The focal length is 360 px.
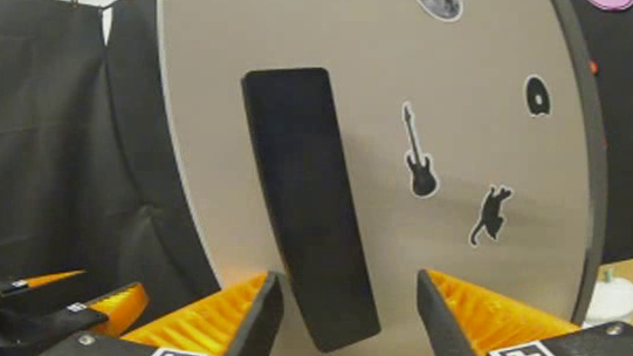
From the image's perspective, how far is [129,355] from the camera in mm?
71

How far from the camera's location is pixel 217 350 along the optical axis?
0.286 ft

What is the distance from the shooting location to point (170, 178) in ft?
2.166

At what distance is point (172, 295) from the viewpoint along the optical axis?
70.6cm

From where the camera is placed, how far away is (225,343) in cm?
9.4

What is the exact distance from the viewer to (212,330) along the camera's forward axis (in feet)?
0.328

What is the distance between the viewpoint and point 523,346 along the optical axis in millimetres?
69
